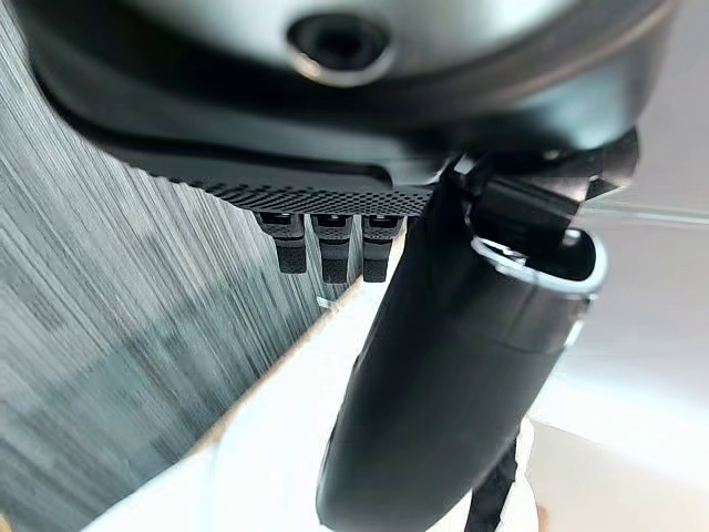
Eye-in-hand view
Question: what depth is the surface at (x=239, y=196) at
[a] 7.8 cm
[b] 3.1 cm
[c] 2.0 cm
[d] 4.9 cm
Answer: a

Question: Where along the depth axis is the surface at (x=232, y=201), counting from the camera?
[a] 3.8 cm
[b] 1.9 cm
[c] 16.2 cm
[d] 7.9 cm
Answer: d

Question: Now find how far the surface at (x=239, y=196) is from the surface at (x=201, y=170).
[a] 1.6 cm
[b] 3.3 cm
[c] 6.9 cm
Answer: a

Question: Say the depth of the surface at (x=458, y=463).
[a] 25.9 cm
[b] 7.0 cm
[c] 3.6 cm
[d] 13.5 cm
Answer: b

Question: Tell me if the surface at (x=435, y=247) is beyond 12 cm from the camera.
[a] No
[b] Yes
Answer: a

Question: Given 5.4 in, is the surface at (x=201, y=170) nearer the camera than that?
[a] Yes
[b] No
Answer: a

